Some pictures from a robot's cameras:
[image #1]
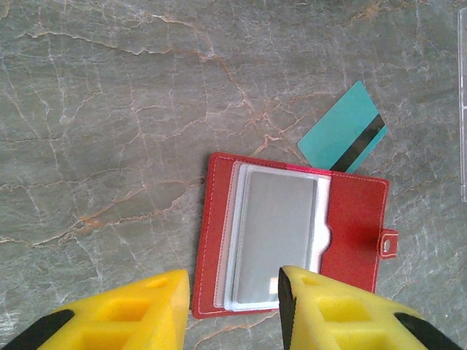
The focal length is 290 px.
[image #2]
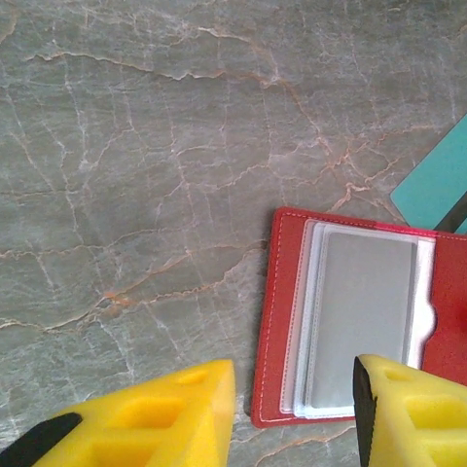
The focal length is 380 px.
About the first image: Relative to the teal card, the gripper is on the left.
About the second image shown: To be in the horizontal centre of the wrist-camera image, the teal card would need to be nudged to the left.
